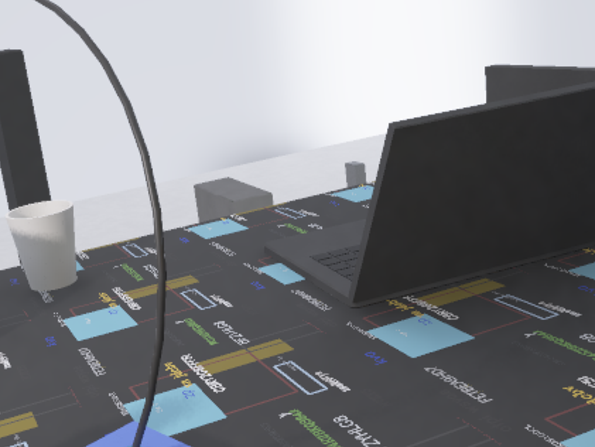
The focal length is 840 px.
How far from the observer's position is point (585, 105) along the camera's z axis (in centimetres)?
67.1

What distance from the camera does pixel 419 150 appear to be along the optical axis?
0.625 meters

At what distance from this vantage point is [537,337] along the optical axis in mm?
645

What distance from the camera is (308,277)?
802 millimetres

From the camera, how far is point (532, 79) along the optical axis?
1155mm

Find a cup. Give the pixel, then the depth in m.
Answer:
(45,242), 0.839 m

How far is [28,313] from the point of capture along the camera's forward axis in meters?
0.799

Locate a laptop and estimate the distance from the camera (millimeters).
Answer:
[506, 186], 700 millimeters

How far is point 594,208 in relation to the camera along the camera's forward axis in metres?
0.778

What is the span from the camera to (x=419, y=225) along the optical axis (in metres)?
0.688

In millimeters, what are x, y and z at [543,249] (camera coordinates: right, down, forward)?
(220, 24, 791)

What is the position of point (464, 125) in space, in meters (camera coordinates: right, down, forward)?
(0.119, -0.071, 0.627)
